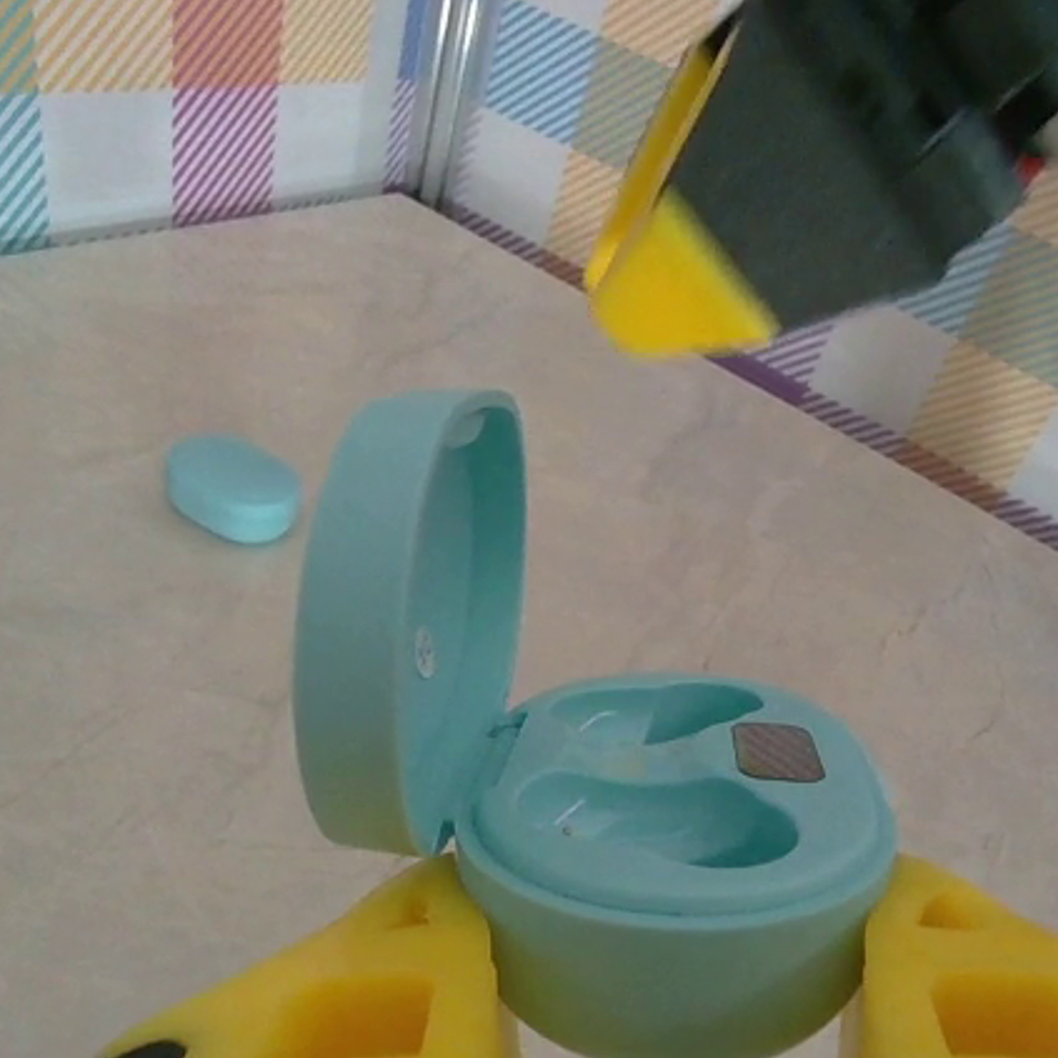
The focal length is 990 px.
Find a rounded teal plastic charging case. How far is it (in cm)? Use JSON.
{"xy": [724, 946], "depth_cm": 7.1}
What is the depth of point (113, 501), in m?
0.422
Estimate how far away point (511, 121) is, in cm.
82.0
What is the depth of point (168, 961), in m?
0.282
